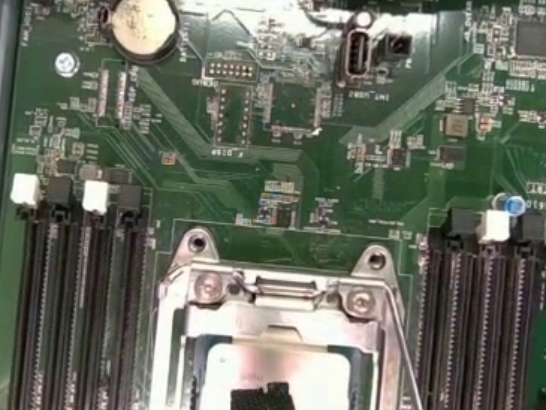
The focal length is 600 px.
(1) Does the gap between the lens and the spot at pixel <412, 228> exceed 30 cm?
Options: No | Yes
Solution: No
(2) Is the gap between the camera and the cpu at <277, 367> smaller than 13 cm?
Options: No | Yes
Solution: No
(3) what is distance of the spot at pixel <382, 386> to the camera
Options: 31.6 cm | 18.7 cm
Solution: 18.7 cm
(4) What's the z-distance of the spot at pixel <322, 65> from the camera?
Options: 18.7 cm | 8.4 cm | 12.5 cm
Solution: 18.7 cm
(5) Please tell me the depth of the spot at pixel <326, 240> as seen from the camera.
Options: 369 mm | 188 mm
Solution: 188 mm
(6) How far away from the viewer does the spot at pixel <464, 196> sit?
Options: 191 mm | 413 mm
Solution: 191 mm
